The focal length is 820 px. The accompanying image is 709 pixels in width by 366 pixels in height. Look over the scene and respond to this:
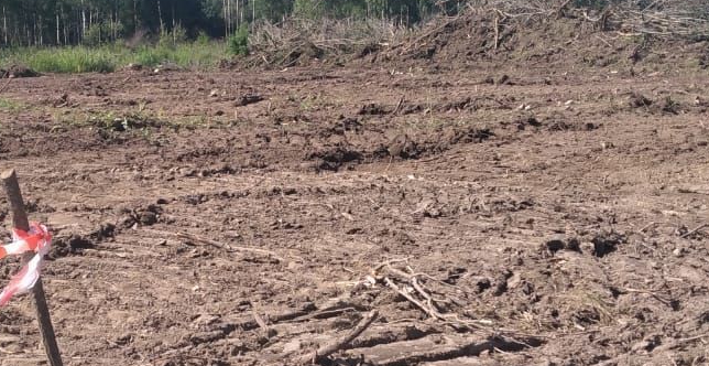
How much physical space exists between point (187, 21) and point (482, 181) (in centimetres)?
4174

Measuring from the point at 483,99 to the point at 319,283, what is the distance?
8166 mm

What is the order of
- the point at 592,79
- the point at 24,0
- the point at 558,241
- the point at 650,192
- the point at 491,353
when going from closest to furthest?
the point at 491,353 → the point at 558,241 → the point at 650,192 → the point at 592,79 → the point at 24,0

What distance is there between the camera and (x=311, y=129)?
10752 millimetres

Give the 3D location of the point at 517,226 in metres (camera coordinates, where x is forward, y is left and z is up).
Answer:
(6.65, -1.27, -0.35)

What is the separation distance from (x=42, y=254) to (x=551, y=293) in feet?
10.7

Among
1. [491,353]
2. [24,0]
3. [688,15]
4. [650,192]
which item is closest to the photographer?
[491,353]

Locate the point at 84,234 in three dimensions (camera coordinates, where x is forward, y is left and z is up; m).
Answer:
(6.12, 2.08, -0.39)

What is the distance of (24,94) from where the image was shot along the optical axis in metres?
14.4

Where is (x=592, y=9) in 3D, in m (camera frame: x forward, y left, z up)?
(20.10, -5.48, 4.01)

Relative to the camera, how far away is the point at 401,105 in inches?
493

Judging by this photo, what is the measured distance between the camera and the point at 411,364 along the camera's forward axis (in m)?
4.19

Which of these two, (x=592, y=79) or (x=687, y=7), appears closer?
(x=592, y=79)

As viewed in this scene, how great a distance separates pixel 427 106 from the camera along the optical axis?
12.6 metres

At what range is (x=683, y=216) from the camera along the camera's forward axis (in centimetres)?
712

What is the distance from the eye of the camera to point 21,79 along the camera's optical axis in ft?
58.2

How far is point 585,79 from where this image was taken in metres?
15.9

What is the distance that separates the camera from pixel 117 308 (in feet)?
15.7

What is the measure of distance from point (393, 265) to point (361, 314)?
927 millimetres

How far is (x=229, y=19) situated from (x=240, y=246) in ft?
147

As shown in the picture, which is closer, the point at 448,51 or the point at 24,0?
the point at 448,51

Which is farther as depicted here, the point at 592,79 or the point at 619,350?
the point at 592,79

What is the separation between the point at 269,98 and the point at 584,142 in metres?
5.56
